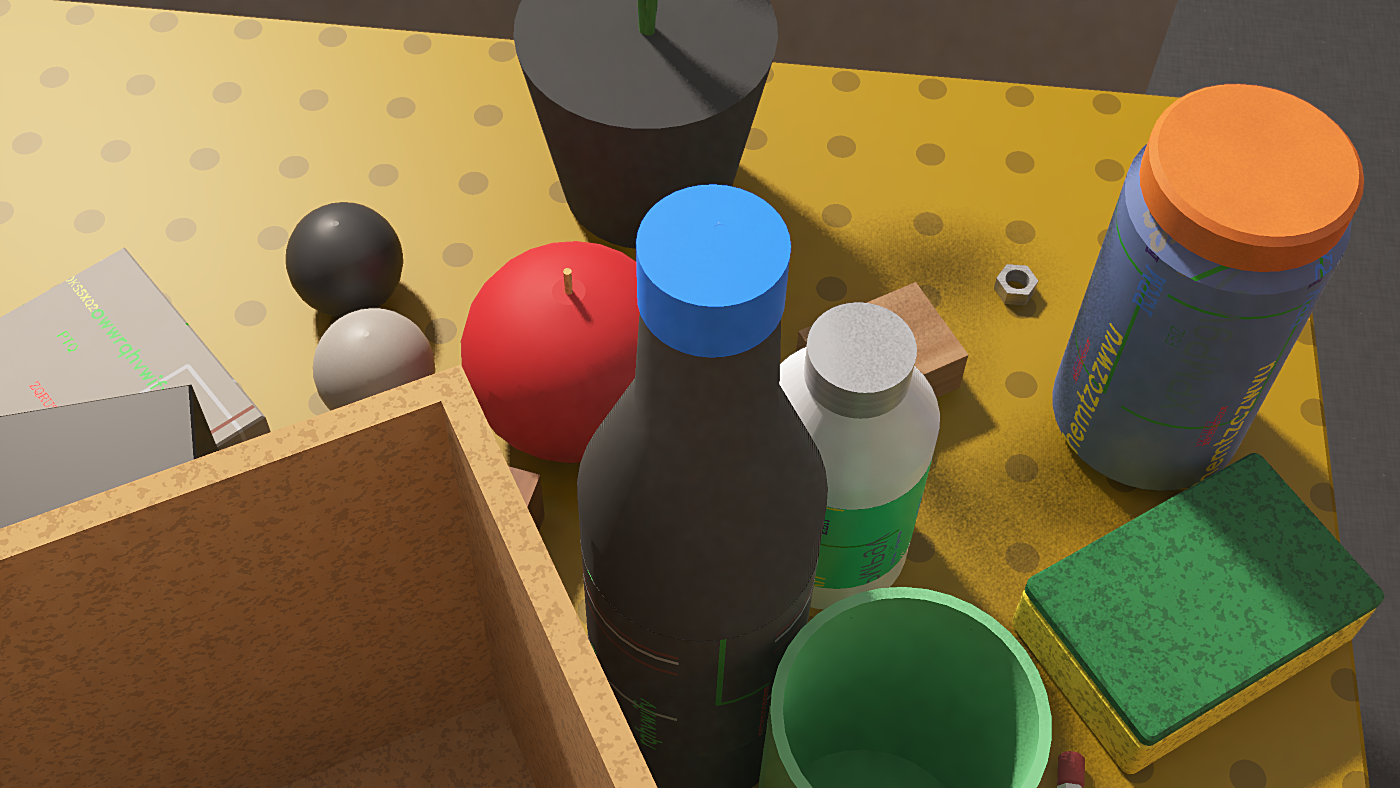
Q: Work out whether the nut at column 1017, row 276 or point column 823, row 319 is the more distant one.
A: The nut at column 1017, row 276.
Q: Work out whether point column 445, row 587 or the ball at column 369, row 356 is the more distant one.
A: The ball at column 369, row 356.
Q: Work out whether point column 101, row 712 or the sponge at column 1193, row 610 is the more distant one.
A: The sponge at column 1193, row 610.
Q: Work out whether the jar at column 1204, row 282 or point column 114, row 74 is the more distant one.
A: Point column 114, row 74.
Q: Work out whether point column 1181, row 13 or point column 127, row 746 is the more distant one.
A: Point column 1181, row 13.
